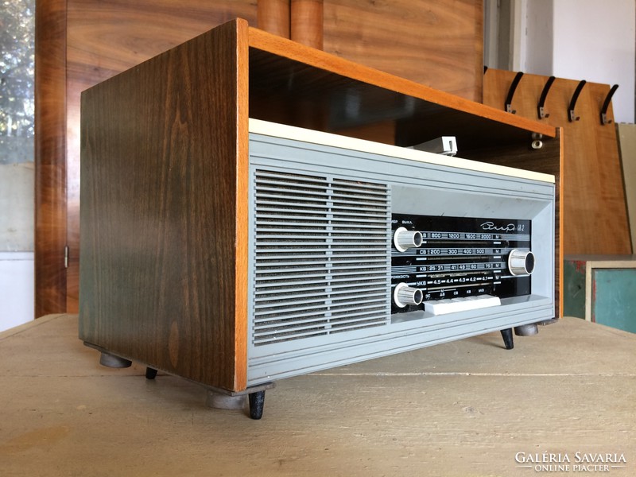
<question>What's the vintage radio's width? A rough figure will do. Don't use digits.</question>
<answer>Sixty centimetres.</answer>
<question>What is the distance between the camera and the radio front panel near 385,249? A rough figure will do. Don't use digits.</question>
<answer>One hundred three centimetres.</answer>
